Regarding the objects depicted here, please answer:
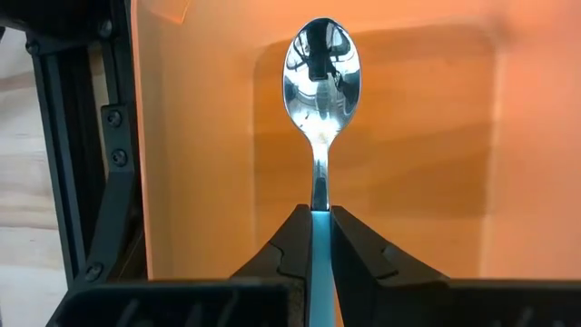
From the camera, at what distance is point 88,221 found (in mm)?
182

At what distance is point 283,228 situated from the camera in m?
0.084

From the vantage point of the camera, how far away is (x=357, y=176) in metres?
0.143

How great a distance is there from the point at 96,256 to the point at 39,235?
127 mm

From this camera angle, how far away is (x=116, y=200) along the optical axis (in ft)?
0.490

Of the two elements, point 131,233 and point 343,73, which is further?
point 131,233

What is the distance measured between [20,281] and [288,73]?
0.283m

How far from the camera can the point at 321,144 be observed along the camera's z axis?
0.106m

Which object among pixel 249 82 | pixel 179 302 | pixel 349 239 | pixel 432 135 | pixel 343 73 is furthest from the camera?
pixel 249 82

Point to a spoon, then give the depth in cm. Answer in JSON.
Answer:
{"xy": [320, 108], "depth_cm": 10.5}

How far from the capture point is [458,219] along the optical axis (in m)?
0.132

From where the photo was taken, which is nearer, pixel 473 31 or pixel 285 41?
pixel 473 31

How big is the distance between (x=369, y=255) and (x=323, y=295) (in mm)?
32

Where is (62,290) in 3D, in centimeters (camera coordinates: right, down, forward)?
(-17.7, 9.5, 22.2)

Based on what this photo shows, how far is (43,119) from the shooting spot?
6.92 inches

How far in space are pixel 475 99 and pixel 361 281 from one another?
101 mm

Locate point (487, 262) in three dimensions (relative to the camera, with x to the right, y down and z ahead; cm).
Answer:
(8.8, 4.3, 13.1)

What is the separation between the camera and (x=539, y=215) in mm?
123
